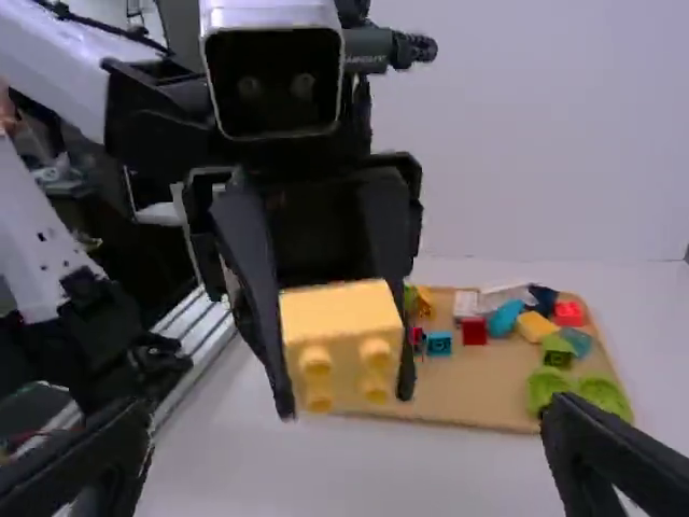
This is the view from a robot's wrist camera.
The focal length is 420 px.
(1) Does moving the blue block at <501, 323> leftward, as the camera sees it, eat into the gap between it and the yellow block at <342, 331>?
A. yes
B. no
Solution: A. yes
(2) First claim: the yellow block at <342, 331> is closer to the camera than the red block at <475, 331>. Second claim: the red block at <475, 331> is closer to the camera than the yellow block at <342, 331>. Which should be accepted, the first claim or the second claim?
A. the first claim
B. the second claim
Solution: A. the first claim
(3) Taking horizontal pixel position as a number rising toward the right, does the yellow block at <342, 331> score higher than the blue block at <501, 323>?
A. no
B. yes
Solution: A. no
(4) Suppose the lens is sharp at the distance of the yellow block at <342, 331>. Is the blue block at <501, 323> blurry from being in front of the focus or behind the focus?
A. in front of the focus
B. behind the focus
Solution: B. behind the focus
